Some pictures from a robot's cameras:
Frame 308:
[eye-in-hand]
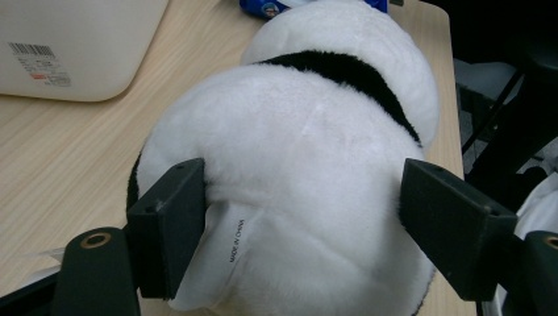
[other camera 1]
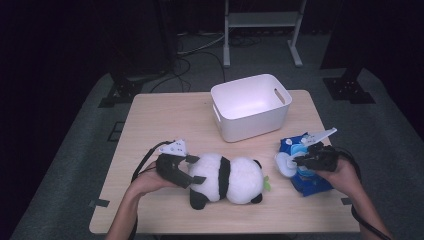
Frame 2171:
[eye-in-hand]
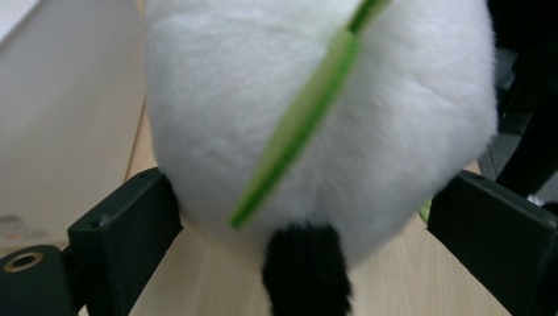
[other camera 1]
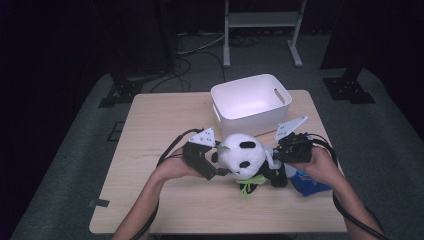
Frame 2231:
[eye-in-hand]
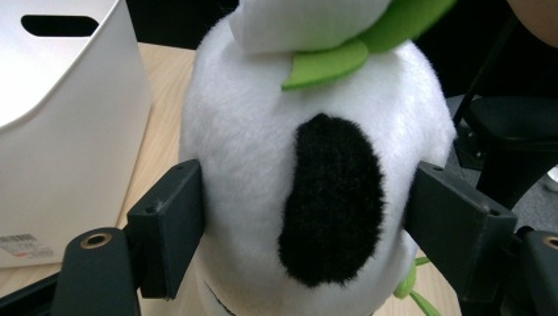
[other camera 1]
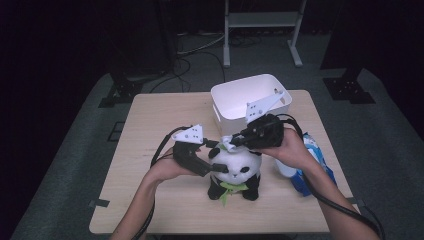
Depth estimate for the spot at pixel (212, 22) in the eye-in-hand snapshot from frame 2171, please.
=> ~0.071 m
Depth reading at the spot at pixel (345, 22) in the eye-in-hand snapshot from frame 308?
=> ~0.160 m
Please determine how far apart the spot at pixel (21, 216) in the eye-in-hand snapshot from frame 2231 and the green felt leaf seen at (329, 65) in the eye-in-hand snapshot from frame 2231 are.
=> ~0.215 m
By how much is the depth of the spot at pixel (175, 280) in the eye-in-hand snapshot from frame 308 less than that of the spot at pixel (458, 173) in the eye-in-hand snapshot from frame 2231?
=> 1.209 m
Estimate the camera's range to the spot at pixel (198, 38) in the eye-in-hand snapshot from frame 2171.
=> ~0.071 m
